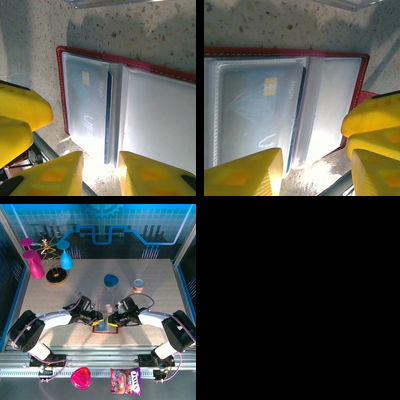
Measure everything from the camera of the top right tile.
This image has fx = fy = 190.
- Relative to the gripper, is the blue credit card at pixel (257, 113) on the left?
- Yes.
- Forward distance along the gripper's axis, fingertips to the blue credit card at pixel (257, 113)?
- Roughly 0.021 meters.
